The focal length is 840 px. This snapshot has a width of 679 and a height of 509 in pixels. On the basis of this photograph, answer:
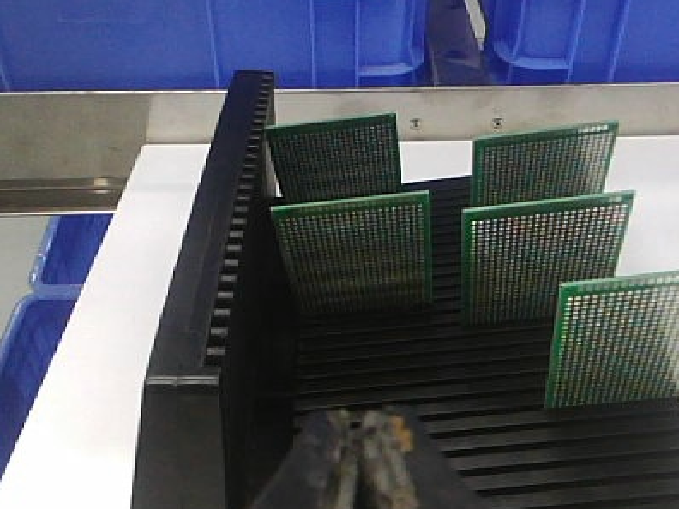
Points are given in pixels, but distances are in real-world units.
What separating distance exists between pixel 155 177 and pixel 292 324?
0.22 m

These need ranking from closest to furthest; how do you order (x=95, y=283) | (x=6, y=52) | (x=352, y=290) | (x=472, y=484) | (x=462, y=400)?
(x=472, y=484), (x=462, y=400), (x=352, y=290), (x=95, y=283), (x=6, y=52)

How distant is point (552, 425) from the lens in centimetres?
29.9

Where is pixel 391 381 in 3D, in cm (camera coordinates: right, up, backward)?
(2.0, -4.9, -32.5)

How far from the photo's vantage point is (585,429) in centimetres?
29.5

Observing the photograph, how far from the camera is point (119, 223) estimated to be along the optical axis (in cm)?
48.7

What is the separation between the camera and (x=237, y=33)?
55.1cm

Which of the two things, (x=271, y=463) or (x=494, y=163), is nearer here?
(x=271, y=463)

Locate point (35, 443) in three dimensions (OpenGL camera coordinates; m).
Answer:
(-0.121, -0.075, -0.337)

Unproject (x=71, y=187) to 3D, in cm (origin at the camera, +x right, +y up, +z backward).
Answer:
(-19.3, 4.8, -61.1)

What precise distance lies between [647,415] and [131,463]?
0.637 ft

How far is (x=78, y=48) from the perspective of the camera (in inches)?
21.83

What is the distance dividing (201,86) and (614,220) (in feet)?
1.14

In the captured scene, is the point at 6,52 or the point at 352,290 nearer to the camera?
the point at 352,290

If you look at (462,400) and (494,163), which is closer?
(462,400)

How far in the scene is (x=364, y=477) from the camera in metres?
0.11

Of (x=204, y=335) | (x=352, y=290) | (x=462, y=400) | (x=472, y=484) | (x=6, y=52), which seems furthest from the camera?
(x=6, y=52)

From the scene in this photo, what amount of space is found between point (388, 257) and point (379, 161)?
0.07 m

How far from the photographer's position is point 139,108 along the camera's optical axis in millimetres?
570

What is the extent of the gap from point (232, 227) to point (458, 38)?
1.255ft

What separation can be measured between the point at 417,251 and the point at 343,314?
49 millimetres

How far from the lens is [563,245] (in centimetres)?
31.4

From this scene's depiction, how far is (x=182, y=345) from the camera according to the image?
0.780ft
